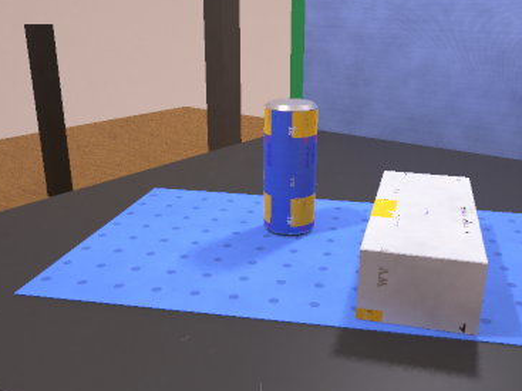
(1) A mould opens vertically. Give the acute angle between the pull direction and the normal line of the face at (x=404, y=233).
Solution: 0 degrees.
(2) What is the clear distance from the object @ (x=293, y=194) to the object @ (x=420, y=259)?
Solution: 2.6 inches.
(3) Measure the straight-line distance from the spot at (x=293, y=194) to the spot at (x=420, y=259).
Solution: 7.4 inches.
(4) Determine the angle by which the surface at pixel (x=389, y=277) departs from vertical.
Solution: 0 degrees.
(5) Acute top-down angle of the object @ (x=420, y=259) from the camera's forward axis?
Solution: 17 degrees.
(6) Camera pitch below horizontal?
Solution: 18 degrees.
